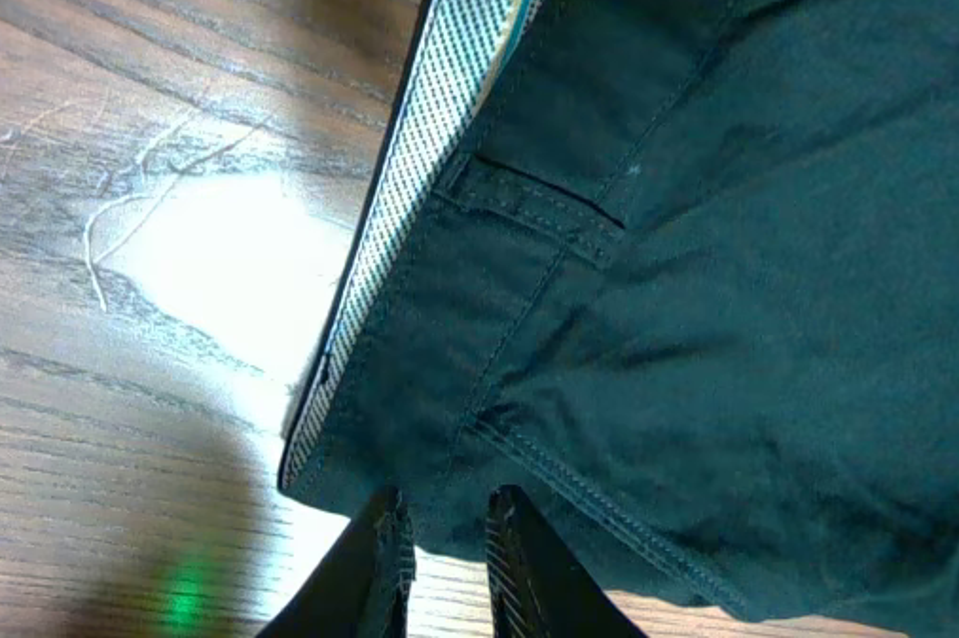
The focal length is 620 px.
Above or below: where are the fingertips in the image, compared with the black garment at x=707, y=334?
below
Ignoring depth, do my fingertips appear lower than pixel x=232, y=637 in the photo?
nope
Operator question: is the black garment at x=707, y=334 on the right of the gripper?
yep
